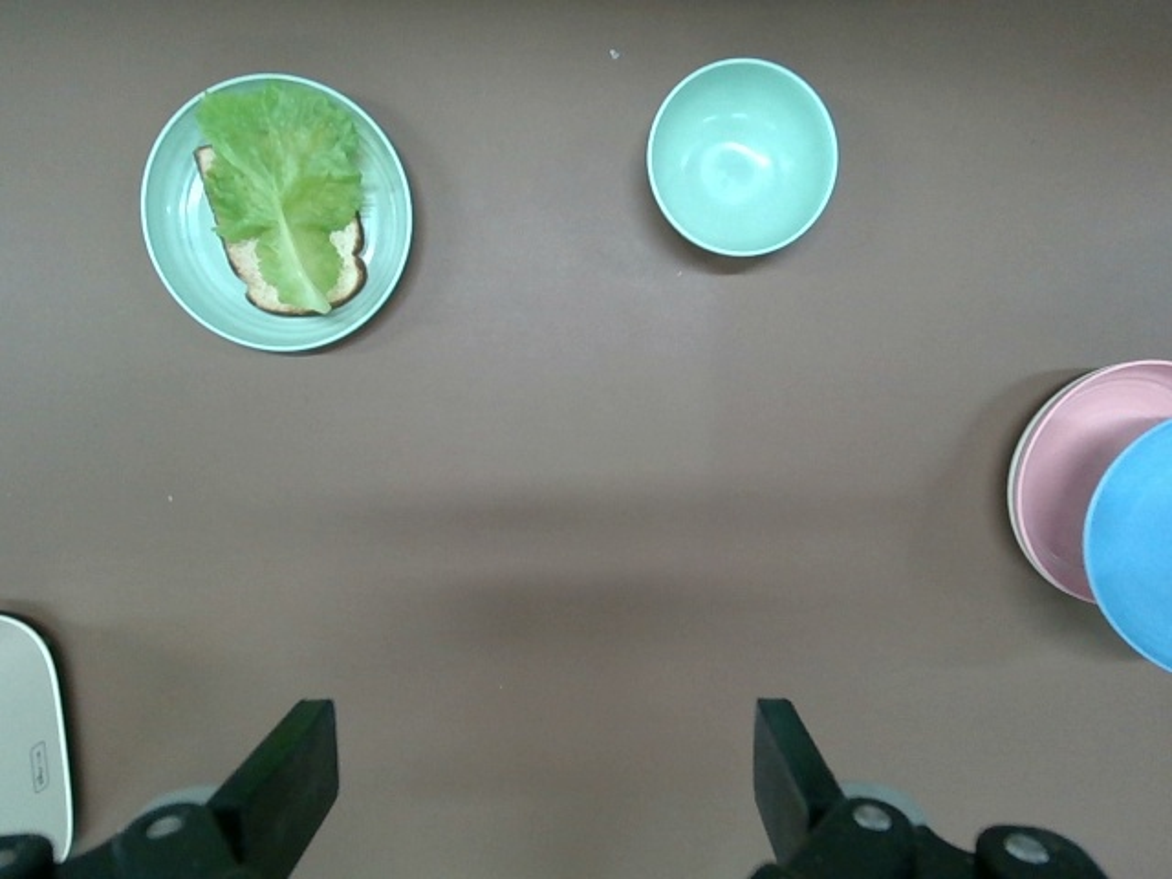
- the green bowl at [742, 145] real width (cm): 13.6
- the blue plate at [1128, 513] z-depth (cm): 51.6
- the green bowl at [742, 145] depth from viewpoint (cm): 53.3
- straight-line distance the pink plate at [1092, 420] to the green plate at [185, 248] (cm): 71.9
